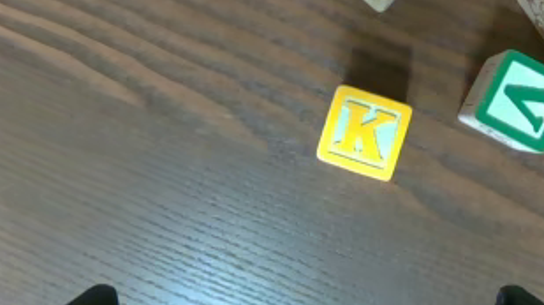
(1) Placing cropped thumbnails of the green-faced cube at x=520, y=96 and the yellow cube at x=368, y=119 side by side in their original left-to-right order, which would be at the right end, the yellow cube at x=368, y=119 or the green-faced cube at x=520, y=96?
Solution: the green-faced cube
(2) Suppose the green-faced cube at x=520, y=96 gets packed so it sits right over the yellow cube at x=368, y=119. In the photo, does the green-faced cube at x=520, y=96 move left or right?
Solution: left
